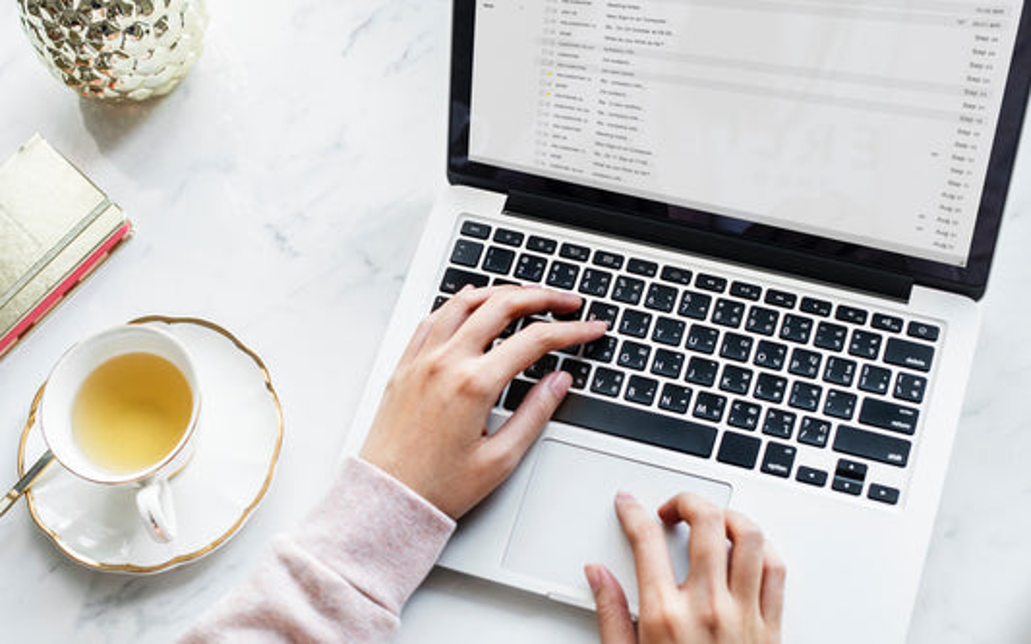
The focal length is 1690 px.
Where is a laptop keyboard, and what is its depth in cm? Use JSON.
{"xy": [720, 362], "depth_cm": 91.6}
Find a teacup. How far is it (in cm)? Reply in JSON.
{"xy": [124, 416], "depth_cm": 92.3}
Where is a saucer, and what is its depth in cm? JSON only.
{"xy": [194, 488], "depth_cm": 93.1}
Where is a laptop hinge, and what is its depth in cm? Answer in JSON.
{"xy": [710, 246], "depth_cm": 94.5}
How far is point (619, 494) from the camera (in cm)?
89.6
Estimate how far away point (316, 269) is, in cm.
101.2
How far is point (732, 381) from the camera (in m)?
0.911
